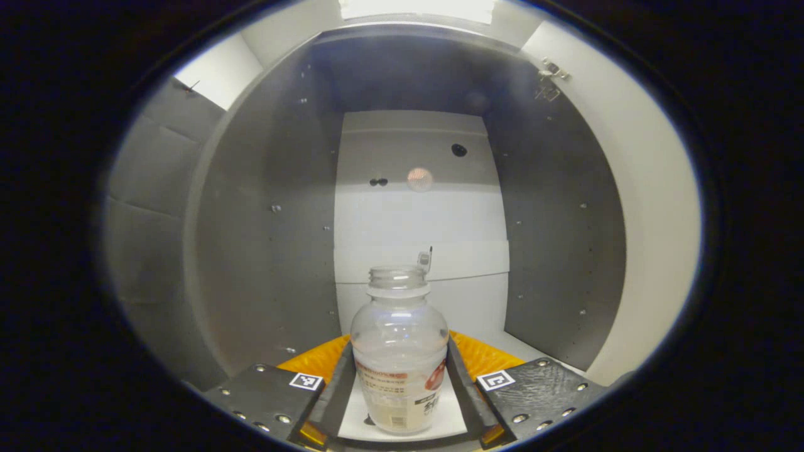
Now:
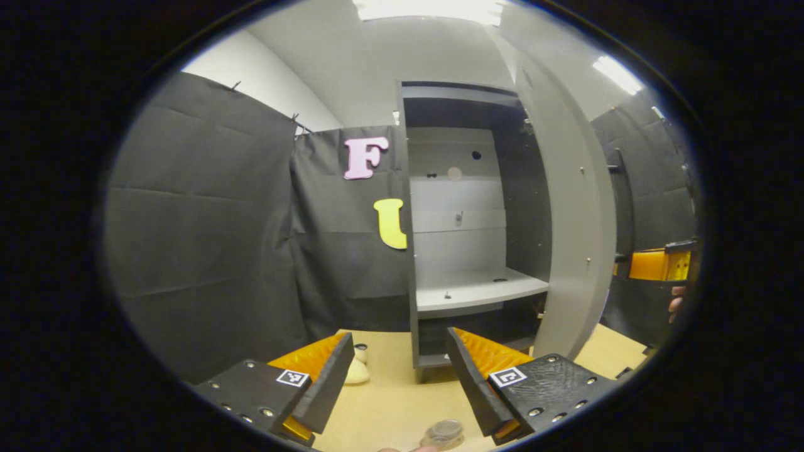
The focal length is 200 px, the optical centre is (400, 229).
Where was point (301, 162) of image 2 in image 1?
hidden
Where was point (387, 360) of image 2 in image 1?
hidden
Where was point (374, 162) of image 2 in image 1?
hidden
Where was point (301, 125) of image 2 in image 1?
hidden
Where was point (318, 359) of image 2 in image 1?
on the gripper
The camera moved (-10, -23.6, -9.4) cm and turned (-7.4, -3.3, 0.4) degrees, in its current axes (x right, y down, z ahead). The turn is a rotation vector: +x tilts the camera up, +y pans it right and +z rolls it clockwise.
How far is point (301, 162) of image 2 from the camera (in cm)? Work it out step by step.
In image 1: hidden, so can't triangulate
Depth by eye ≈ 111.7 cm
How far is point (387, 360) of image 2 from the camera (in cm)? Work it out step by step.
In image 1: hidden, so can't triangulate
Depth by eye ≈ 62.0 cm
